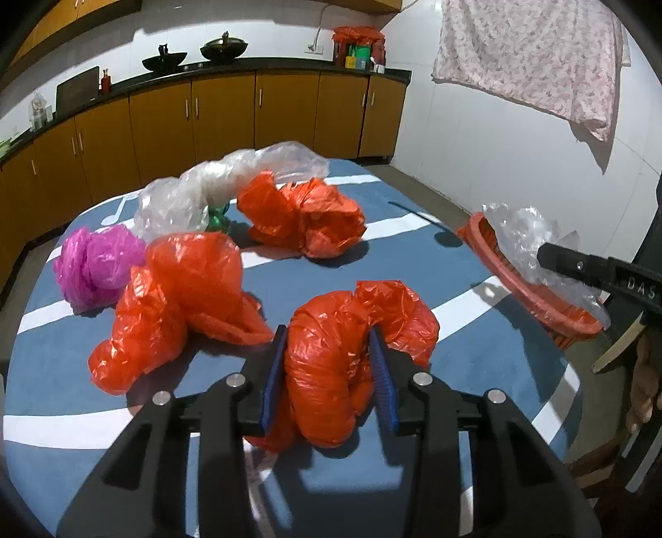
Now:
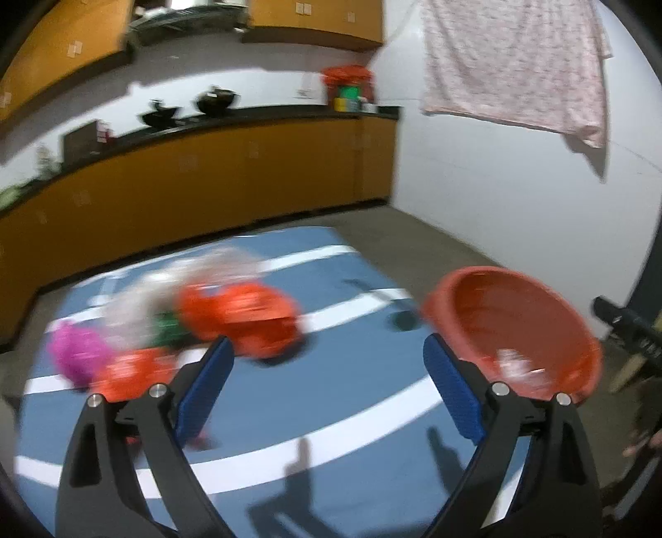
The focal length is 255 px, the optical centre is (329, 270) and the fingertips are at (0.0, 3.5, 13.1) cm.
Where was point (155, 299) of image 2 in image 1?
[209, 187]
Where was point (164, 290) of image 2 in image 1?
[219, 178]
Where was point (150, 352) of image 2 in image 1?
[214, 234]
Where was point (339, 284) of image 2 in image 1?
[383, 204]
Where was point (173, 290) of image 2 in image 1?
[230, 179]
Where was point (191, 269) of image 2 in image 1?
[250, 161]
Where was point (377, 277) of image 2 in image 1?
[413, 205]
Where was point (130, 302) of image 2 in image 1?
[178, 188]
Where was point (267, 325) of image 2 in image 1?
[339, 220]
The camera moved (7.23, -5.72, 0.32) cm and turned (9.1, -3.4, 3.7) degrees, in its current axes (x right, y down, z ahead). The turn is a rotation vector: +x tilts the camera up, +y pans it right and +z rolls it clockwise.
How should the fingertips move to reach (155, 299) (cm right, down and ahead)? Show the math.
In image 1: (209, 187)
Lens distortion: too large to triangulate
Depth by eye ≈ 19.6 cm
Right of the camera ≈ -16.2 cm
Down from the camera ≈ 2.7 cm
Offset = (right, down, depth) − fingertips = (-16.2, 2.7, 19.6) − (0.0, 3.5, 13.1) = (-16.2, -0.8, 6.5) cm
Would closing now pinch that exact spot? no
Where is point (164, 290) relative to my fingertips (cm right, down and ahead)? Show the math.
In image 1: (219, 178)
Lens distortion: too large to triangulate
Depth by eye ≈ 20.0 cm
Right of the camera ≈ -15.4 cm
Down from the camera ≈ 1.9 cm
Offset = (right, down, depth) − fingertips = (-15.4, 1.9, 20.0) − (0.0, 3.5, 13.1) = (-15.4, -1.6, 6.9) cm
Would closing now pinch that exact spot? no
